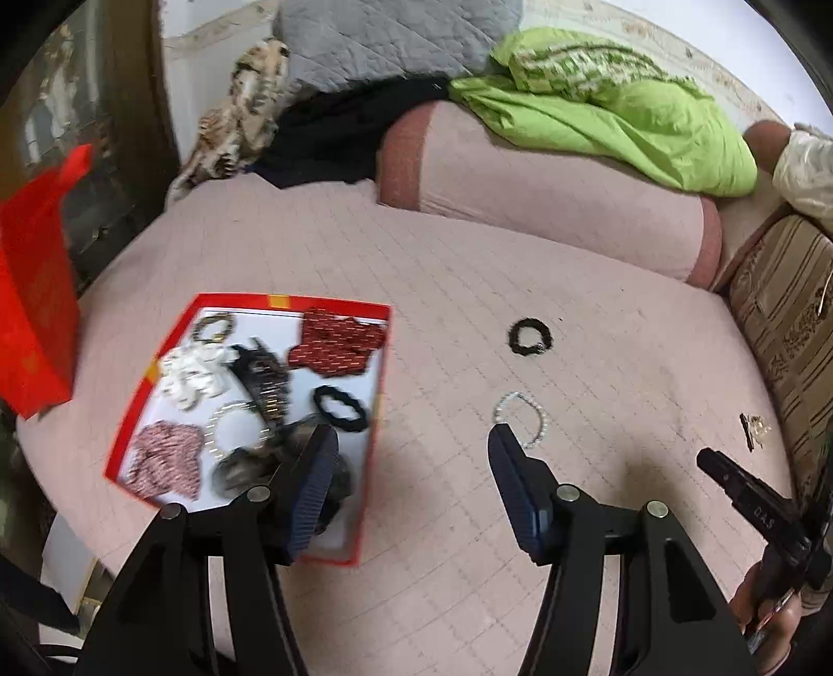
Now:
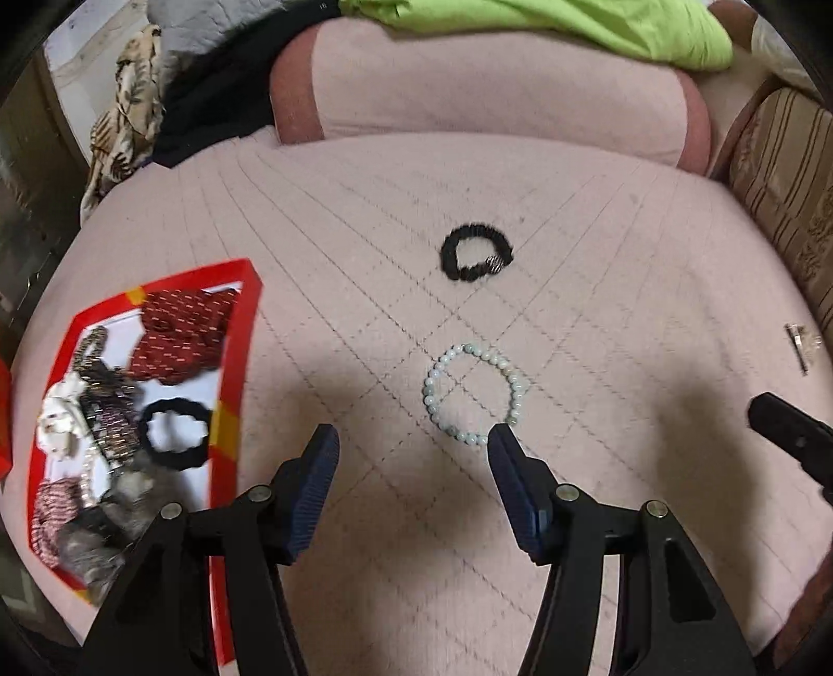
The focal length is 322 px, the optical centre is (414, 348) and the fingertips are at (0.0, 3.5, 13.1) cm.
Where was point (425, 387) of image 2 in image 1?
[495, 412]
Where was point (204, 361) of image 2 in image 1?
[358, 369]
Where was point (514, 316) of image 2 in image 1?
[547, 381]
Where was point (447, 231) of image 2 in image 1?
[514, 320]
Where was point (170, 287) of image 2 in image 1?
[324, 307]
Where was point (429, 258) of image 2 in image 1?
[501, 336]
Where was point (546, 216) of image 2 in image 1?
[577, 320]
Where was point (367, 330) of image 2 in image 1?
[462, 373]
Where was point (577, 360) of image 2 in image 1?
[581, 412]
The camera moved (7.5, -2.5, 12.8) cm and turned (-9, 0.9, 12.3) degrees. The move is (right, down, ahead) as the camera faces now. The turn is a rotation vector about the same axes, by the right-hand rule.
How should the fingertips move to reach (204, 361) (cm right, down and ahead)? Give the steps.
In image 1: (358, 369)
Lens distortion: too large to triangulate
Depth by eye ≈ 16.6 cm
Right of the camera ≈ -12.8 cm
Down from the camera ≈ 0.8 cm
Offset = (right, down, depth) - fingertips = (-12.8, 0.8, 16.6) - (0.0, 3.5, 13.1) = (-12.8, -2.7, 3.5) cm
Between the fingers? no
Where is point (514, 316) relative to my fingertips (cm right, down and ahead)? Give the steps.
In image 1: (547, 381)
Lens distortion: too large to triangulate
Depth by eye ≈ 20.5 cm
Right of the camera ≈ 6.6 cm
Down from the camera ≈ -2.1 cm
Offset = (right, down, depth) - fingertips = (6.6, -2.1, 20.5) - (0.0, 3.5, 13.1) = (6.6, -5.6, 7.4) cm
Between the fingers? no
